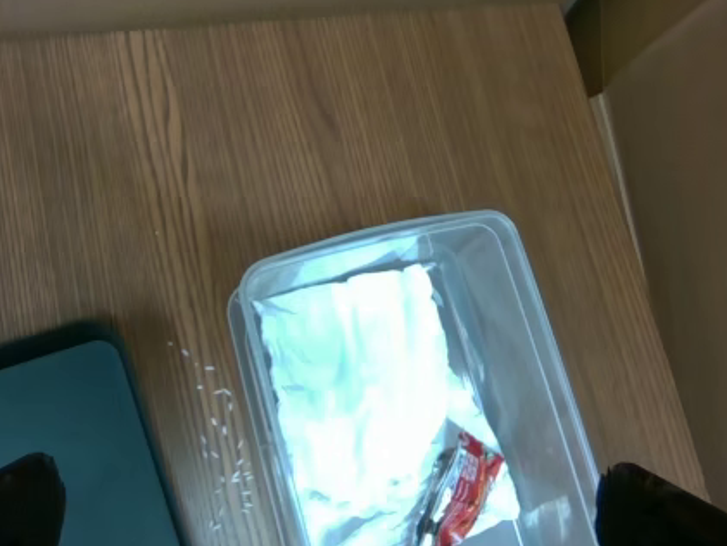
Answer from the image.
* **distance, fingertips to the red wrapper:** 0.305 meters
